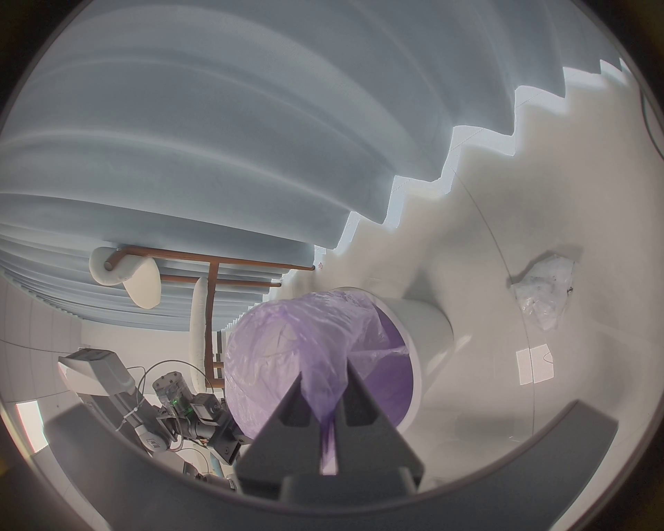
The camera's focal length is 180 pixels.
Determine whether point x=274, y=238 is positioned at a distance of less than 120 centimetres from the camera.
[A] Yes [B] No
[A]
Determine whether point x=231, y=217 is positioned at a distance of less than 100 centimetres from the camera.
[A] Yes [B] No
[A]
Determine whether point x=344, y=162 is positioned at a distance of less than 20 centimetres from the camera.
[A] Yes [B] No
[B]
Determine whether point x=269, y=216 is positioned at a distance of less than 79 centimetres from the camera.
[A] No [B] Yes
[B]
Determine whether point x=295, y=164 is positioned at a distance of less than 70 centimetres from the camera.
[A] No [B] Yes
[B]
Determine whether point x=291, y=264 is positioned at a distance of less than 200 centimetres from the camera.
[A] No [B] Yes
[B]
